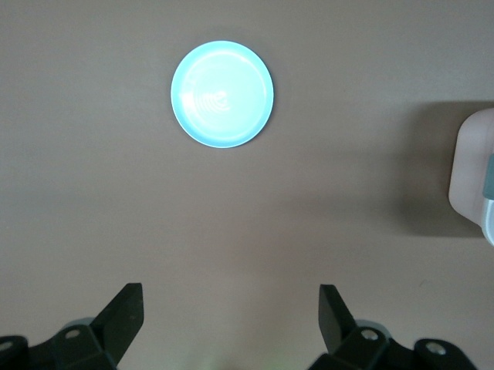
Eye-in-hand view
**Question:** How wide does the light-blue plate at 221,84 measure?
**Answer:** Just about 18.6 centimeters.

